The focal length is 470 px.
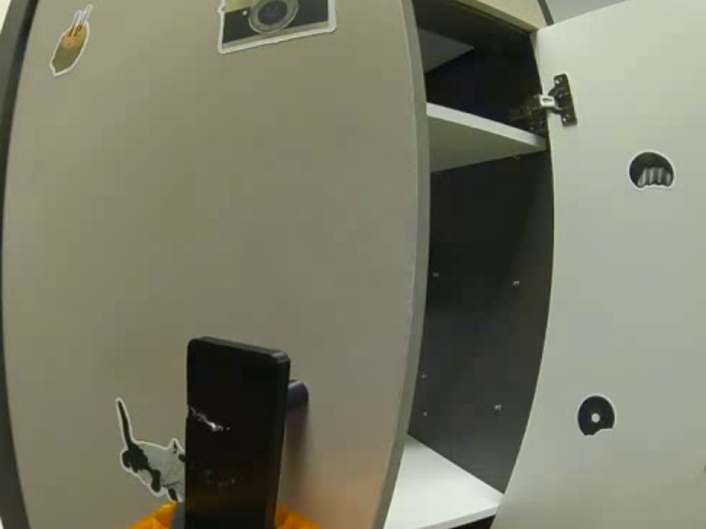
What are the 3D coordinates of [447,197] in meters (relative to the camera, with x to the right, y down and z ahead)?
(0.135, -0.105, 0.636)

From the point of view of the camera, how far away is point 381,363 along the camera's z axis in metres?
0.120

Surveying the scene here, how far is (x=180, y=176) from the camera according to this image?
0.494 feet

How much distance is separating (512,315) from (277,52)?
447 mm

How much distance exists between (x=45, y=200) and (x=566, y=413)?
47.1 cm

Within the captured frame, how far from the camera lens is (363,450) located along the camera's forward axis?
120 mm

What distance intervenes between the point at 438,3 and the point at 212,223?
0.424m

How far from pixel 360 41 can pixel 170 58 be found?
0.078 meters

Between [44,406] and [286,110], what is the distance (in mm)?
209

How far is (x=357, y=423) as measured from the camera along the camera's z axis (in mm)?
121

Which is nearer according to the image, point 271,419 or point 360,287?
point 271,419

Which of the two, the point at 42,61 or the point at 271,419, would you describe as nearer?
the point at 271,419

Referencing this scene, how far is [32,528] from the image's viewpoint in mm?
221

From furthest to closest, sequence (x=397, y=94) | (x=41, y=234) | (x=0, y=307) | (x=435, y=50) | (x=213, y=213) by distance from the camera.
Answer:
(x=435, y=50) → (x=0, y=307) → (x=41, y=234) → (x=213, y=213) → (x=397, y=94)

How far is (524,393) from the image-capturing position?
1.557 ft

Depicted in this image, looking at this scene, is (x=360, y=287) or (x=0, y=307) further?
(x=0, y=307)

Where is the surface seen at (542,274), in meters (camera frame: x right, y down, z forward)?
(0.205, 0.007, 0.467)

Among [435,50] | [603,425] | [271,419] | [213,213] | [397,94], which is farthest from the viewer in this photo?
[435,50]

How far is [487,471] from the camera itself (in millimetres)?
506

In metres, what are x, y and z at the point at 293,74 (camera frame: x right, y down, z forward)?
(-0.015, -0.068, 0.136)

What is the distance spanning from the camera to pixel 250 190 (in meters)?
0.141

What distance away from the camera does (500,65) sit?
0.510m

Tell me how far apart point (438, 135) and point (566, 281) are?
0.676 feet
